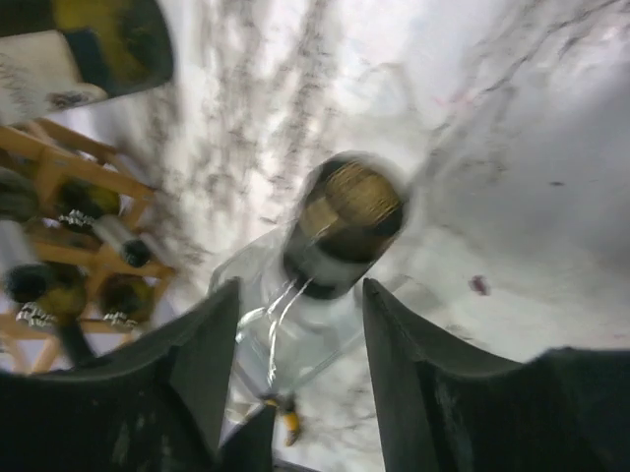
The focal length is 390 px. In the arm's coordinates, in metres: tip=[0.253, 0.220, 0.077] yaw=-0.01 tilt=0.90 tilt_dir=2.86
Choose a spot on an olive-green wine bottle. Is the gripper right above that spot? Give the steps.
Olive-green wine bottle: at (25, 275)
Spot straight below the gripper: (331, 272)
Offset right in the picture: about -0.191 m
Offset up in the picture: about -0.070 m
Picture right, in the arm's axes = (cos(yaw), sin(yaw)) = (cos(-0.01), sin(-0.01)) = (1.000, -0.010)
Picture up, in the arm's axes = (-sin(yaw), cos(yaw)) = (0.010, 1.000)
Move = offset right * picture right + offset up * picture up = -0.191 * (1.000, -0.010) + (-0.070) * (0.010, 1.000) = (-0.192, -0.068) m
New position = tip + move = (0.253, 0.220) + (-0.192, -0.068) = (0.061, 0.152) m
Length of the move = sqrt((-0.192)^2 + (-0.068)^2) = 0.204 m
Lined up (within 0.02 m)? 0.204 >= 0.02, so no
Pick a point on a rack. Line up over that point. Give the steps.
Rack: at (44, 142)
Spot straight below the gripper: (331, 272)
Offset right in the picture: about -0.358 m
Offset up in the picture: about -0.043 m (measured in the arm's xy plane; from this camera angle, the point appears above the landing spot)
Picture right, in the arm's axes = (cos(yaw), sin(yaw)) = (cos(-0.01), sin(-0.01)) = (1.000, -0.010)
Picture up, in the arm's axes = (-sin(yaw), cos(yaw)) = (0.010, 1.000)
Move = offset right * picture right + offset up * picture up = -0.358 * (1.000, -0.010) + (-0.043) * (0.010, 1.000) = (-0.358, -0.039) m
New position = tip + move = (0.253, 0.220) + (-0.358, -0.039) = (-0.105, 0.181) m
Length of the move = sqrt((-0.358)^2 + (-0.039)^2) = 0.360 m
Already lined up (within 0.02 m)? 0.360 >= 0.02, so no
